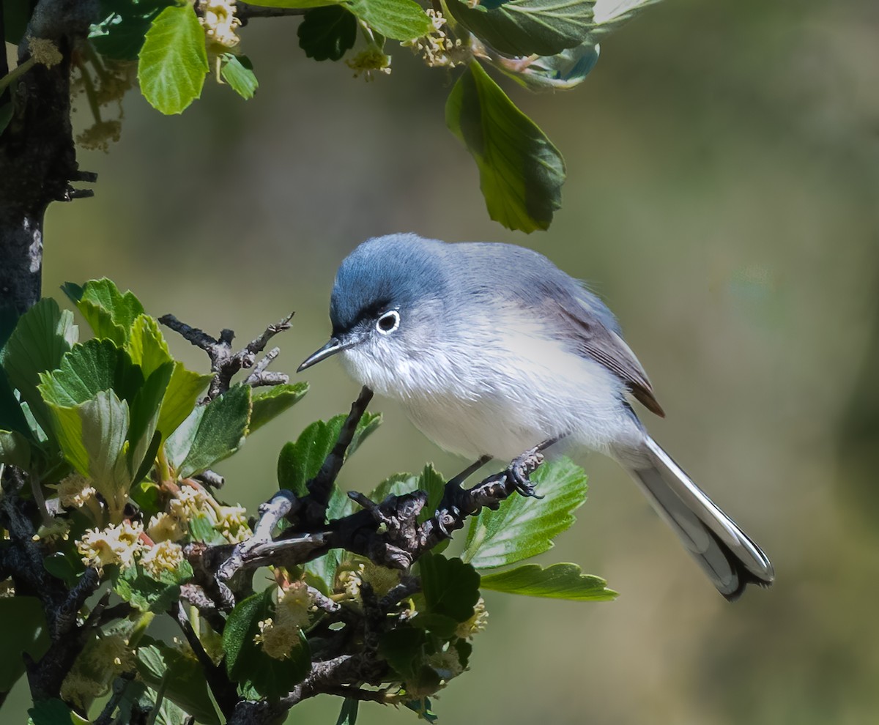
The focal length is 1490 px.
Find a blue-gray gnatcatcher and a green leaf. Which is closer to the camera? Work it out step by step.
Blue-gray gnatcatcher: at (517, 370), depth ≈ 27.8 cm
Green leaf: at (505, 153), depth ≈ 23.7 cm
Comparison: 23.7 < 27.8
Answer: green leaf
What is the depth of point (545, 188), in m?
0.237
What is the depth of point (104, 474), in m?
0.199
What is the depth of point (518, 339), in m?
0.287
